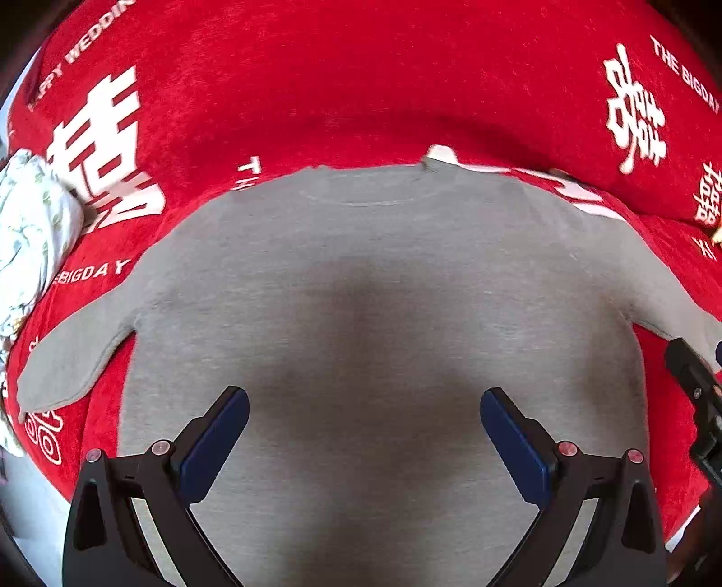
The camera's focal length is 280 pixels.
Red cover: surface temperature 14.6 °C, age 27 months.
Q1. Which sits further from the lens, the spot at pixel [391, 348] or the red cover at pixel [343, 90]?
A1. The farther one is the red cover at pixel [343, 90].

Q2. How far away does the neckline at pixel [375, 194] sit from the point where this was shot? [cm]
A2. That's 25.2 centimetres.

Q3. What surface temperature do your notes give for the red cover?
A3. The red cover's surface temperature is given as 14.6 °C.

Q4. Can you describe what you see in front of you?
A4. A grey long-sleeved top is spread out on a red cover with white Chinese characters and English lettering, with a pale patterned cloth at the left and dark gripper jaws with blue pads in the foreground.

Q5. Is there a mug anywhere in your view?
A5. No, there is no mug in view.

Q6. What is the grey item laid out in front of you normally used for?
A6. It is normally worn on the upper body to keep a person warm.

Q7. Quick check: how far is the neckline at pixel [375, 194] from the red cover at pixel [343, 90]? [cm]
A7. Approximately 12.6 centimetres.

